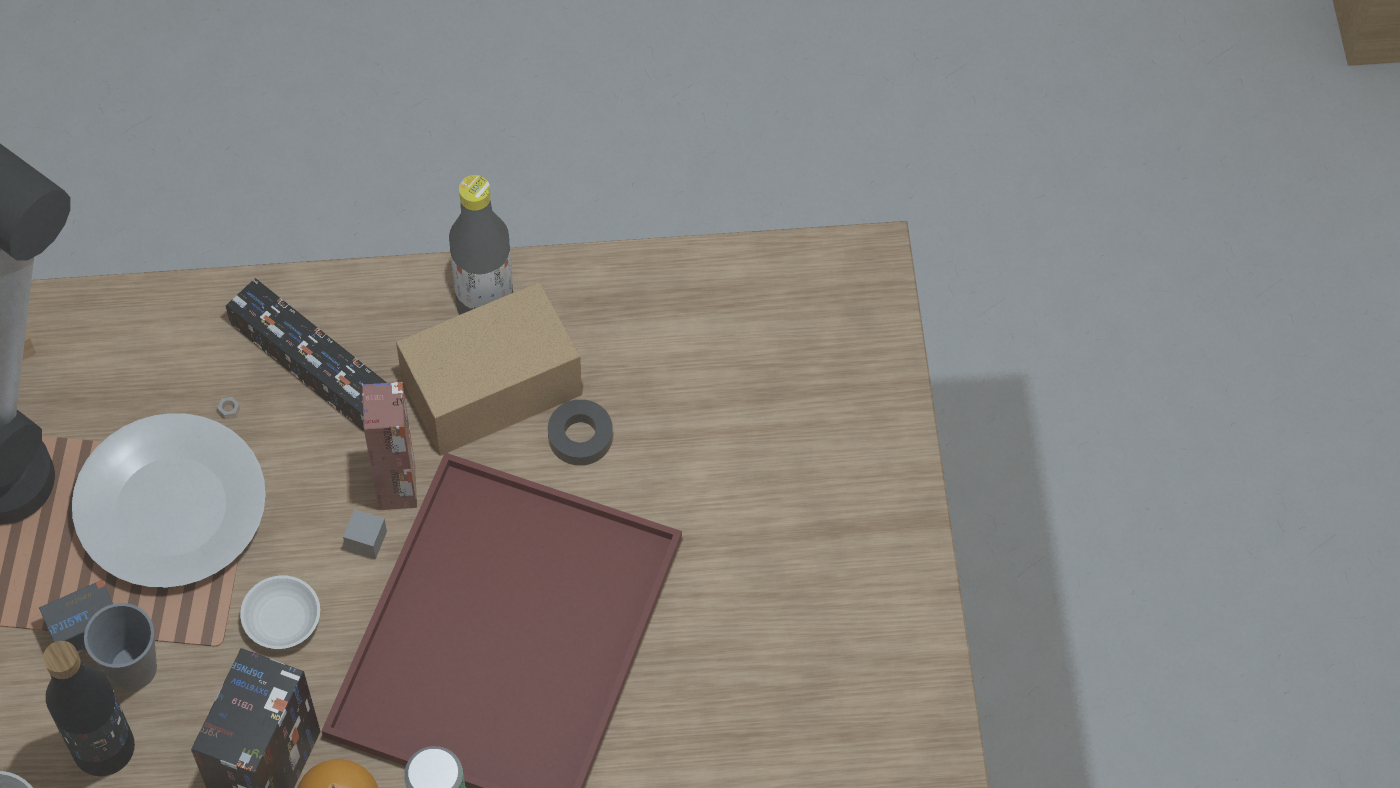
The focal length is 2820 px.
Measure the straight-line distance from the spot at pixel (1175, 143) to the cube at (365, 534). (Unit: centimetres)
172 centimeters
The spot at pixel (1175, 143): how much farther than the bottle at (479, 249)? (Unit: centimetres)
129 centimeters
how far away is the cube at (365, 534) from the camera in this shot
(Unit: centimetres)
278 centimeters
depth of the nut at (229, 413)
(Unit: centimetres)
287 centimeters
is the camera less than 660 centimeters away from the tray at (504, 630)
yes
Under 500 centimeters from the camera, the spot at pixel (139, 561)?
yes
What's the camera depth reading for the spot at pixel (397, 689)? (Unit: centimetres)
274 centimeters
